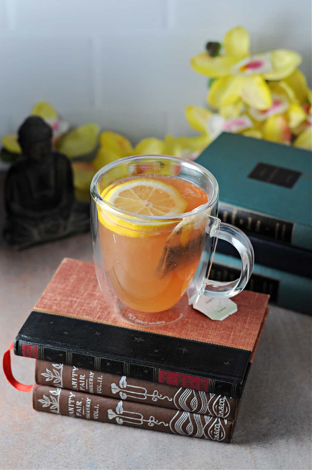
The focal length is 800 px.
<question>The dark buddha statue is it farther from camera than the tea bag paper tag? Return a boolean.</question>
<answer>True</answer>
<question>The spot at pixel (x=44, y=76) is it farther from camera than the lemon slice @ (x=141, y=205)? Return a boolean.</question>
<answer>True</answer>
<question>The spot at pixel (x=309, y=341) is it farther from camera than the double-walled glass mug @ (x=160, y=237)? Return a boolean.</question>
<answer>True</answer>
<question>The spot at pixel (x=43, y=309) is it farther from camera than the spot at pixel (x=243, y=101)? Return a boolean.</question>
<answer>False</answer>
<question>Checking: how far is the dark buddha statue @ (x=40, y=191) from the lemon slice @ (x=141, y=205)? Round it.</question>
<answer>~30 centimetres.</answer>
